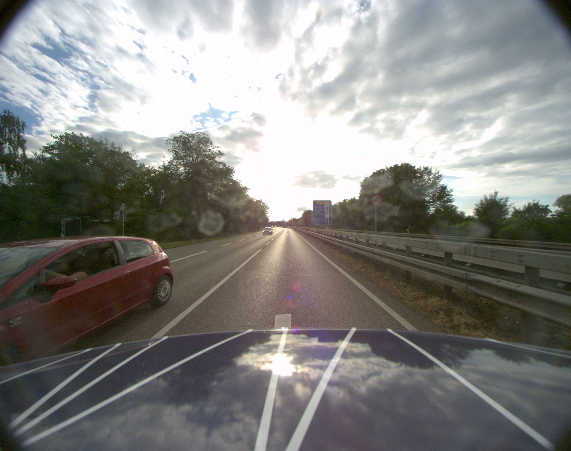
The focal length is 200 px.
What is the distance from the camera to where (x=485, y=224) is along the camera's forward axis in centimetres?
2958

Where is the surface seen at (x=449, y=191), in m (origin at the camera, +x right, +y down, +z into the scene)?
(23.04, -5.07, 28.27)

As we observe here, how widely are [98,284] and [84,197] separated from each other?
1309 inches

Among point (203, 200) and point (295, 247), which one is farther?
point (203, 200)

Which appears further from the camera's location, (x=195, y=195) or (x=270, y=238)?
(x=195, y=195)

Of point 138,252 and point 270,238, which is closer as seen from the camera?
point 138,252

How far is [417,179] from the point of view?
2929 centimetres

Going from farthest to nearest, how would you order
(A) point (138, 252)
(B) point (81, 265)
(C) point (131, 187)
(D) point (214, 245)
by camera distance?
(C) point (131, 187) → (D) point (214, 245) → (A) point (138, 252) → (B) point (81, 265)

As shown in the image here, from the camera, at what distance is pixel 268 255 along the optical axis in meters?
11.5

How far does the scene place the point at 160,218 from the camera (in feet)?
72.3

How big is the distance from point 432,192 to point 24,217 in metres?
49.2

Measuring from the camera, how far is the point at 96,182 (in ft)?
91.5

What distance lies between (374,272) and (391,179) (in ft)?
103

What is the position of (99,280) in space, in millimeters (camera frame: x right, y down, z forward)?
(-2784, 776, 2986)

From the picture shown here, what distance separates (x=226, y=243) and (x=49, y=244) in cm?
1859

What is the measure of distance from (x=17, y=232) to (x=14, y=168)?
655 cm

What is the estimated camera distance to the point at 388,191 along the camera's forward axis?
30.6 metres

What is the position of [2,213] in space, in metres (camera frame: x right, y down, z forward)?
(-28.77, -1.45, 20.31)

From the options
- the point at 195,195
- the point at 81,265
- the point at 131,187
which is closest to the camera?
the point at 81,265

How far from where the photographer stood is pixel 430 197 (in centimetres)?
3060

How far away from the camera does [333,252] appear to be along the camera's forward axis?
451 inches

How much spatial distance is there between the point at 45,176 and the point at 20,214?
536 centimetres

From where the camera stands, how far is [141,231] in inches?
769
